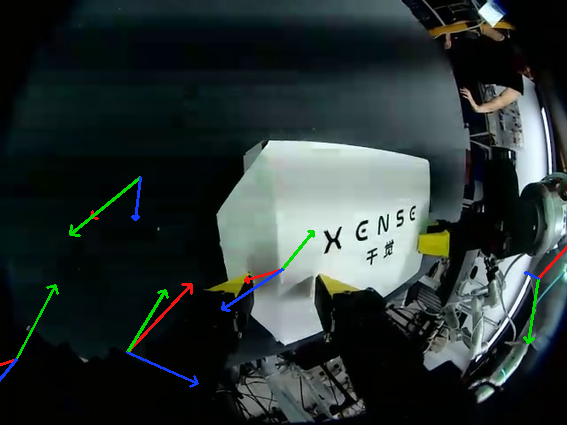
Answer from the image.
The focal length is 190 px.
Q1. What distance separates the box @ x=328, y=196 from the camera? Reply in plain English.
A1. It's roughly 4.2 inches from the lens.

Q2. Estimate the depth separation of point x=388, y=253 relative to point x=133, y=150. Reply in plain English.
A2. Estimated 2.1 inches.

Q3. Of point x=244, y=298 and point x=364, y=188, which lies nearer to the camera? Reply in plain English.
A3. That would be point x=244, y=298.

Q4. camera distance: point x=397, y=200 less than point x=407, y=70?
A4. yep

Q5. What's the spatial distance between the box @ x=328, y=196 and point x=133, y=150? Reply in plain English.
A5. Best guess: 5.2 inches.

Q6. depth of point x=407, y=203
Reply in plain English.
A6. About 5.8 inches from the camera.

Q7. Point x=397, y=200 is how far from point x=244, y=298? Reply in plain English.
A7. 5.4 inches

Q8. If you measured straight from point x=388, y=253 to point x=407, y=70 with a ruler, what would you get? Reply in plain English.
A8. Close to 11.0 inches.

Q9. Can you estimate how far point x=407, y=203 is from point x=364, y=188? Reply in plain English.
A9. I'd say 2.6 inches.

